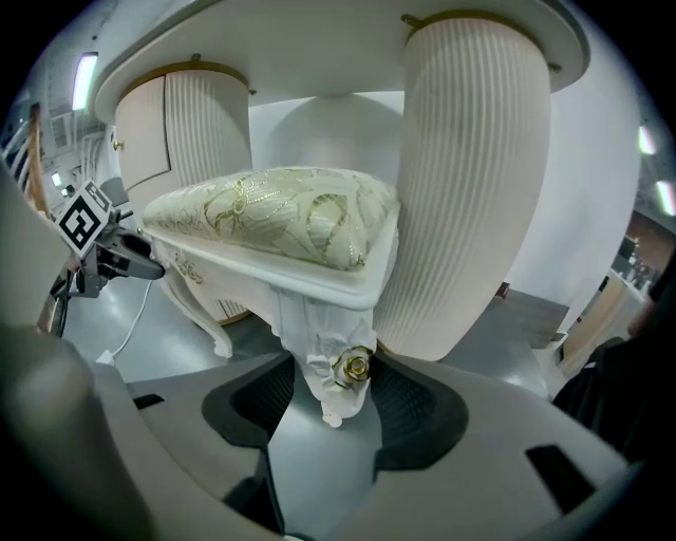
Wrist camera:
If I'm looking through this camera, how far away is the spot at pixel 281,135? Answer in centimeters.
around 49.8 cm
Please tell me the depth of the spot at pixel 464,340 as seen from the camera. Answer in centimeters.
around 50.2 cm
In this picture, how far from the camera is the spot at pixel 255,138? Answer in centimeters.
around 48.8 cm
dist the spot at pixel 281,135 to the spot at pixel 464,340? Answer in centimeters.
around 108.6 cm
